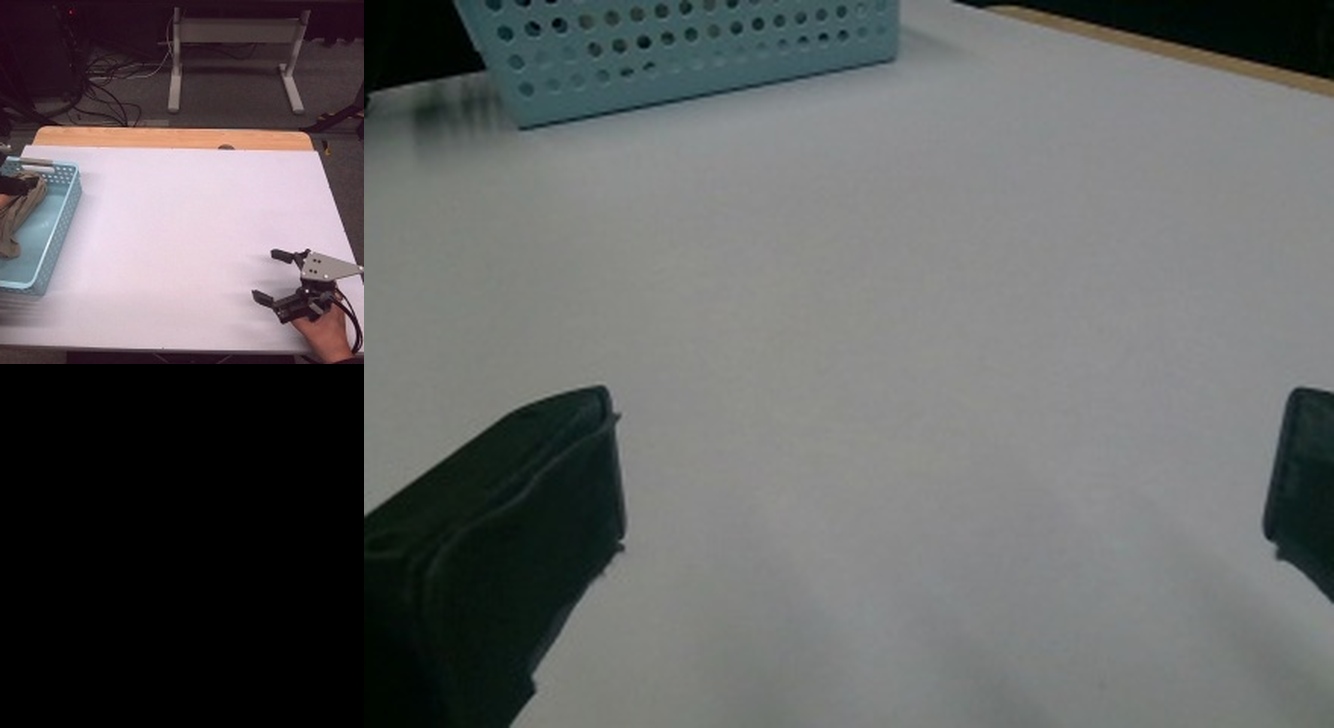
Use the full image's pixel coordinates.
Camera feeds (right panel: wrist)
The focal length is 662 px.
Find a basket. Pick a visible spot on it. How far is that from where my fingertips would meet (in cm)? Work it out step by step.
Where the fingertips would meet: pixel (935, 402), depth ~ 11.2 cm
Basket: pixel (684, 50), depth ~ 40.8 cm
Ahead = object depth - fingertip depth = 40.8 - 11.2 = 29.6 cm
Right of the fingertips ~ -13.3 cm
Down from the fingertips ~ -20.1 cm
Total distance = sqrt(ahead**2 + right**2 + down**2) = sqrt(29.6**2 + (-13.3)**2 + (-20.1)**2) = 38.2 cm
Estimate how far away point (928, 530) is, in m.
0.162
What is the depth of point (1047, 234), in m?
0.275
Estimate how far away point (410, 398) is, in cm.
20.5
